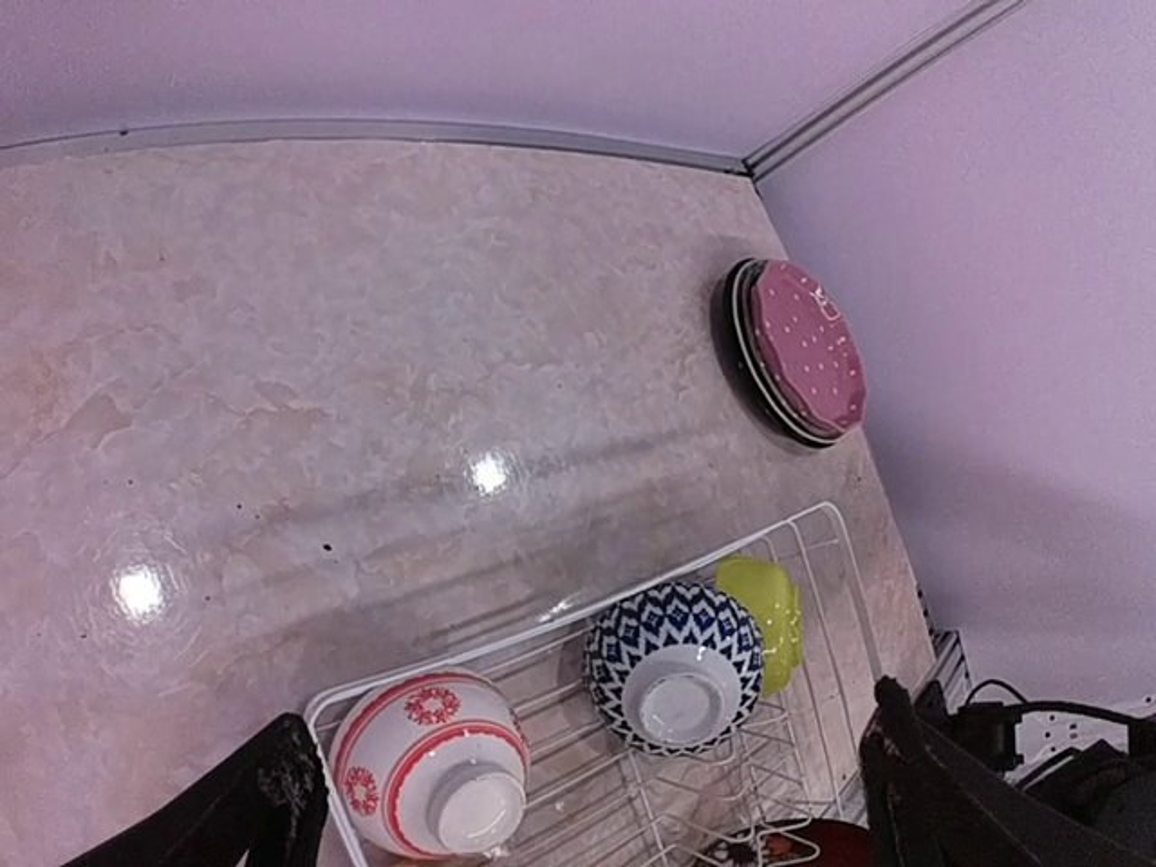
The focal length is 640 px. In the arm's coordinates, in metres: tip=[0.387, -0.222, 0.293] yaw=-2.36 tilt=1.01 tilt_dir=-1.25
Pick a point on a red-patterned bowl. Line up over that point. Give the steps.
Red-patterned bowl: at (430, 754)
Where the gripper would land: (290, 699)
Gap right in the picture ≈ 0.051 m
Gap up in the picture ≈ -0.020 m
Picture right, in the arm's axes = (cos(yaw), sin(yaw)) = (cos(-2.36), sin(-2.36)) = (-0.710, -0.704)
Picture up, in the arm's axes = (-sin(yaw), cos(yaw)) = (0.704, -0.710)
Move = gap right × picture right + gap up × picture up = 0.051 × (-0.710, -0.704) + (-0.020) × (0.704, -0.710) = (-0.050, -0.022) m
New position = tip + move = (0.387, -0.222) + (-0.050, -0.022) = (0.337, -0.244) m
Distance to move = √((-0.050)² + (-0.022)²) = 0.055 m
Lined up to begin with (within 0.02 m)? 0.055 ≥ 0.02, so no
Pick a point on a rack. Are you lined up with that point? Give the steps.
Rack: at (607, 804)
Where the gripper would land: (290, 699)
Gap right in the picture ≈ 0.218 m
Gap up in the picture ≈ -0.073 m
Picture right, in the arm's axes = (cos(yaw), sin(yaw)) = (cos(-2.36), sin(-2.36)) = (-0.710, -0.704)
Picture up, in the arm's axes = (-sin(yaw), cos(yaw)) = (0.704, -0.710)
Move = gap right × picture right + gap up × picture up = 0.218 × (-0.710, -0.704) + (-0.073) × (0.704, -0.710) = (-0.206, -0.102) m
New position = tip + move = (0.387, -0.222) + (-0.206, -0.102) = (0.181, -0.324) m
Distance to move = √((-0.206)² + (-0.102)²) = 0.230 m
Lined up (within 0.02 m)? 0.230 ≥ 0.02, so no
